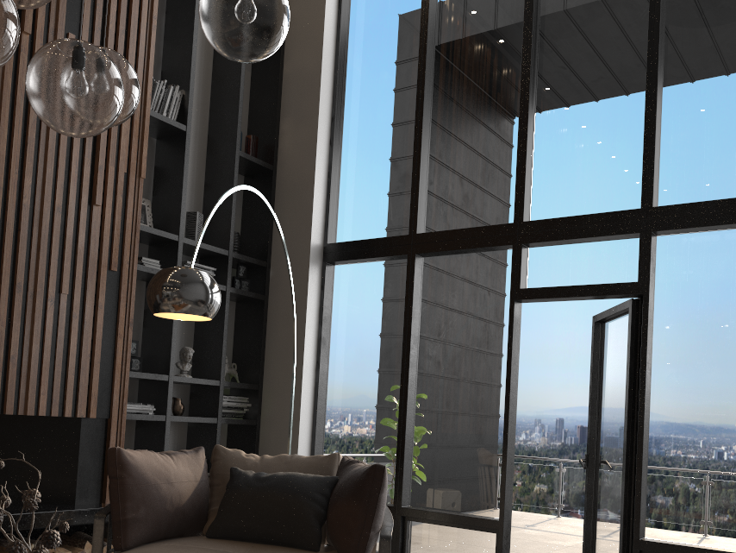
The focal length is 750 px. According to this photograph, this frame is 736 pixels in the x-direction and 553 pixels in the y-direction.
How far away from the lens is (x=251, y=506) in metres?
3.84

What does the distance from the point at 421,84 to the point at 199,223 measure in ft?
6.58

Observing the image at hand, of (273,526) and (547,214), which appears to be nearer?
(273,526)

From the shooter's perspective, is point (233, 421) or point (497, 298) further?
point (233, 421)

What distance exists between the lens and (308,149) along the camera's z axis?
637 centimetres

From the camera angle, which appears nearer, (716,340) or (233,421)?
(716,340)

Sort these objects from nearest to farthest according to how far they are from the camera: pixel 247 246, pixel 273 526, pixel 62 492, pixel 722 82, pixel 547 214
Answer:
pixel 273 526 < pixel 62 492 < pixel 722 82 < pixel 547 214 < pixel 247 246

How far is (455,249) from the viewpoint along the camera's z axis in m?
5.58

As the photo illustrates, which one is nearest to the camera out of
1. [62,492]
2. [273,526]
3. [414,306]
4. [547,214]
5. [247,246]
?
[273,526]

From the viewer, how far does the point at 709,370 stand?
178 inches

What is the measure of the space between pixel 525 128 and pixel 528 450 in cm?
1879

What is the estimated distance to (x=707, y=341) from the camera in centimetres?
457

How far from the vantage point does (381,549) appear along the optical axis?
3.41 metres

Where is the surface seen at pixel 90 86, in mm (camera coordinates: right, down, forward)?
(-683, -460, 1927)

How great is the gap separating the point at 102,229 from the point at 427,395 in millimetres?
2543

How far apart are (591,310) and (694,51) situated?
18527 mm

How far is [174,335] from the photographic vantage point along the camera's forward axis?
547 cm

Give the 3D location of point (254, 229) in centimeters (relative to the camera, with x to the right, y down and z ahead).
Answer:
(-96, -39, 651)

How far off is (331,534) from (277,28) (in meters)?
2.47

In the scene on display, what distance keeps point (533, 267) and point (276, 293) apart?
2.16m

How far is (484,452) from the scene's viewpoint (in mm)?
5237

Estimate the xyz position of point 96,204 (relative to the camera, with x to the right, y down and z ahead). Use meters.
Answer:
(-1.70, -0.45, 4.81)
